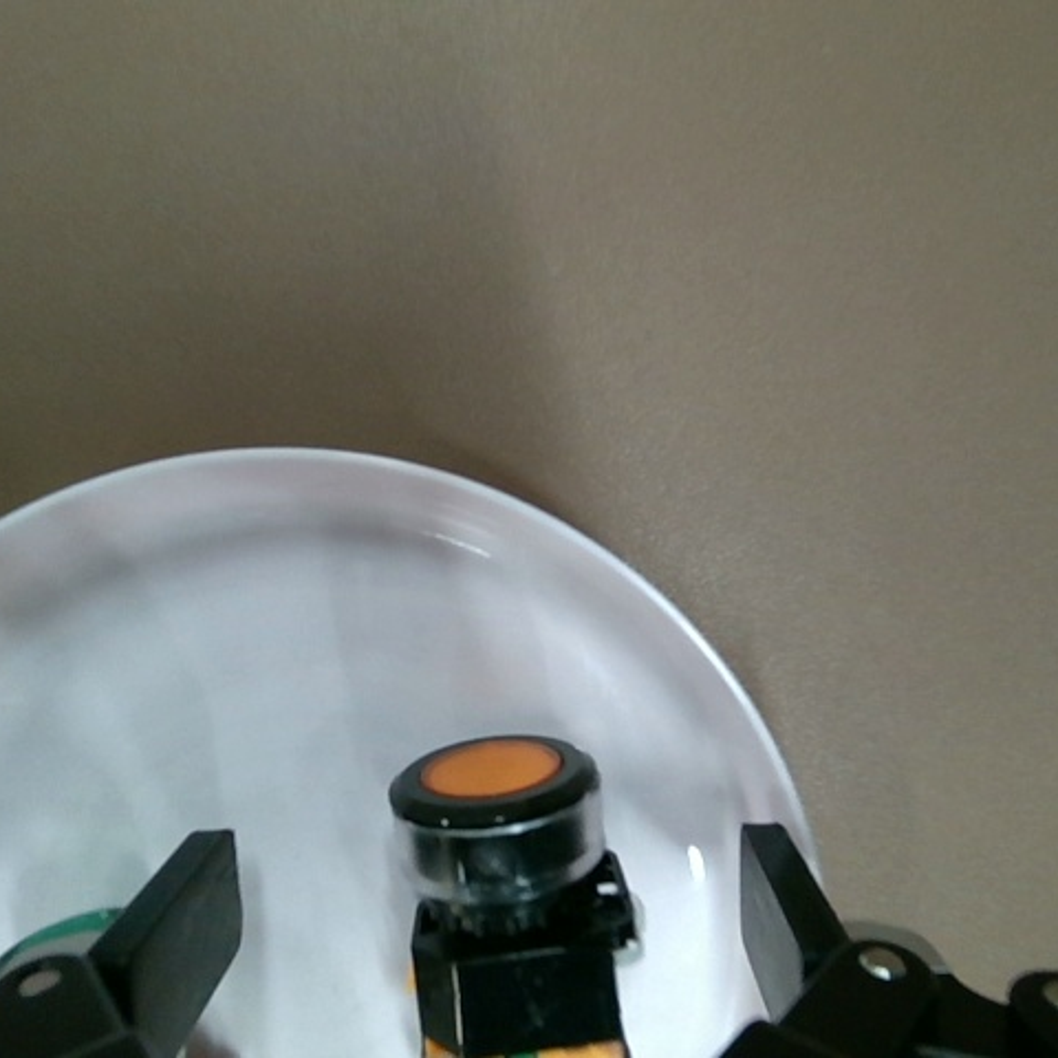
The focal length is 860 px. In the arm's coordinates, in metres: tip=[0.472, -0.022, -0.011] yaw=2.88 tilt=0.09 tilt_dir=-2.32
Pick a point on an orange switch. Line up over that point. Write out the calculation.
Orange switch: pixel (499, 865)
Going straight down, the gripper lands at: (489, 843)
Gap right in the image ≈ 0.002 m
Gap up in the image ≈ 0.012 m (measured parallel to the ground, though from here the point appears below the landing spot)
Image right, in the arm's axes = (cos(yaw), sin(yaw)) = (cos(2.88), sin(2.88)) = (-0.966, 0.259)
Image up, in the arm's axes = (-sin(yaw), cos(yaw)) = (-0.259, -0.966)
Move = gap right · image right + gap up · image up = 0.002 · (-0.966, 0.259) + 0.012 · (-0.259, -0.966) = (-0.005, -0.011) m
New position = tip + move = (0.472, -0.022) + (-0.005, -0.011) = (0.467, -0.033) m
Length of the move = √((-0.005)² + (-0.011)²) = 0.012 m
Lined up before moving (within 0.02 m)? 0.012 < 0.02, so yes
